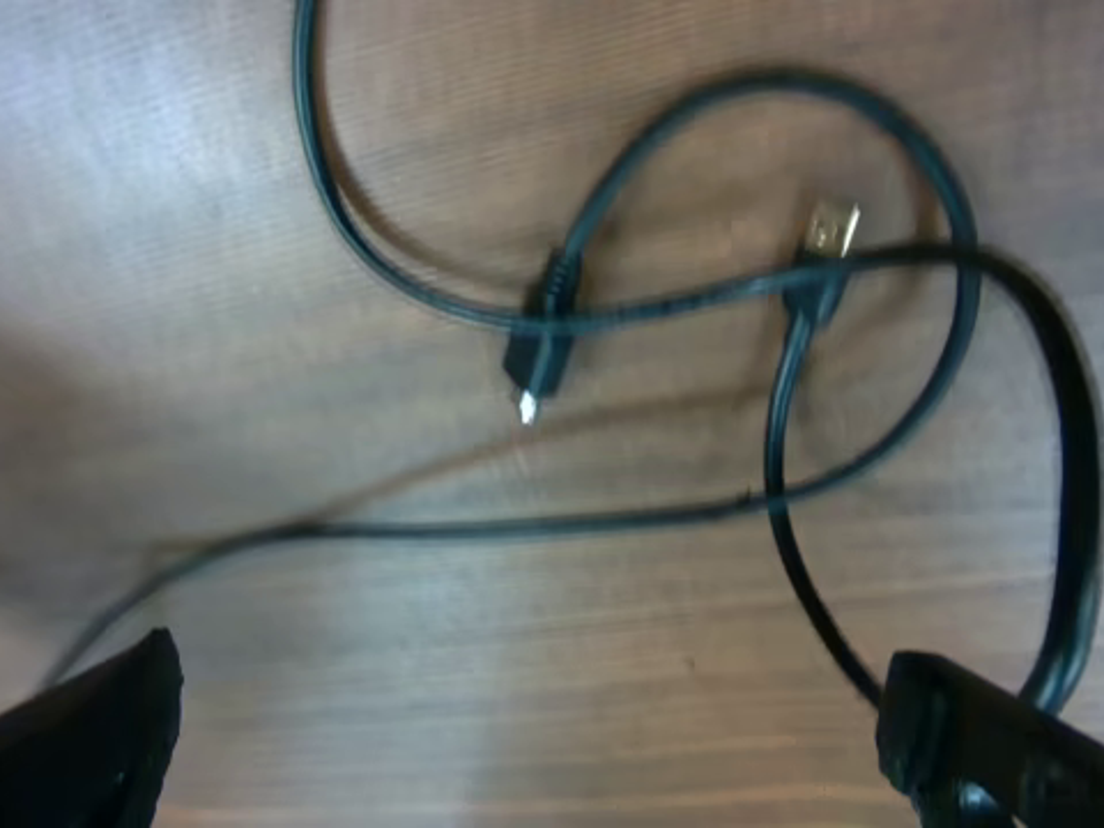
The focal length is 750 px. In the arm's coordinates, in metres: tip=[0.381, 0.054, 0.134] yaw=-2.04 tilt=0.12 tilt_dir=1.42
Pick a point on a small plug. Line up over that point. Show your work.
Small plug: pixel (534, 364)
Going straight down, the gripper lands at: (599, 316)
Gap right in the image ≈ -0.019 m
Gap up in the image ≈ -0.015 m
Image right, in the arm's axes = (cos(yaw), sin(yaw)) = (cos(-2.04), sin(-2.04)) = (-0.452, -0.892)
Image up, in the arm's axes = (-sin(yaw), cos(yaw)) = (0.892, -0.452)
Move = gap right * image right + gap up * image up = -0.019 * (-0.452, -0.892) + (-0.015) * (0.892, -0.452) = (-0.005, 0.024) m
New position = tip + move = (0.381, 0.054) + (-0.005, 0.024) = (0.376, 0.078) m
Length of the move = sqrt((-0.005)^2 + 0.024^2) = 0.025 m
Lined up before the move (within 0.02 m)? 0.025 >= 0.02, so no
